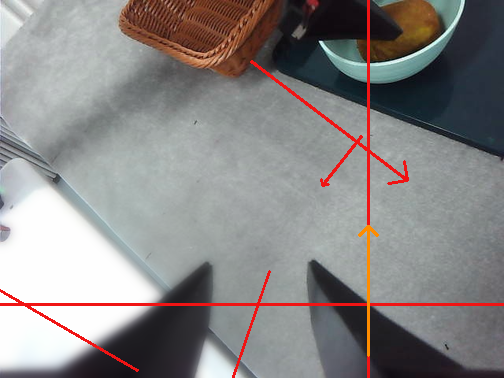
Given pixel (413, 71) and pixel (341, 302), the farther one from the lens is pixel (413, 71).
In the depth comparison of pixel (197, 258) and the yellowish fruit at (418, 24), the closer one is the yellowish fruit at (418, 24).
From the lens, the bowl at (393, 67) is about 0.28 meters away.
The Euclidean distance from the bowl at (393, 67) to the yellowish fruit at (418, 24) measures 0.05 meters.
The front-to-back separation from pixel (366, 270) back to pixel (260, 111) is 0.10 meters.
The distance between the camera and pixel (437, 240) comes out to 0.27 meters.
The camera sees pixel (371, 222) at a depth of 0.30 meters.
